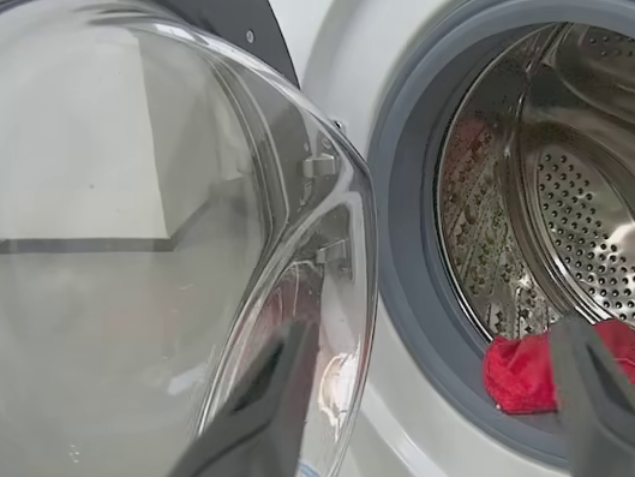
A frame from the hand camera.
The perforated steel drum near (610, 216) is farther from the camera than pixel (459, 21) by 11.6 inches.
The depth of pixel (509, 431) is 17.1 inches.
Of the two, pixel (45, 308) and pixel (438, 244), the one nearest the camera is pixel (45, 308).
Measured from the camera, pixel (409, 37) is 16.3 inches away.
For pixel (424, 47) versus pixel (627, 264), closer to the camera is pixel (424, 47).
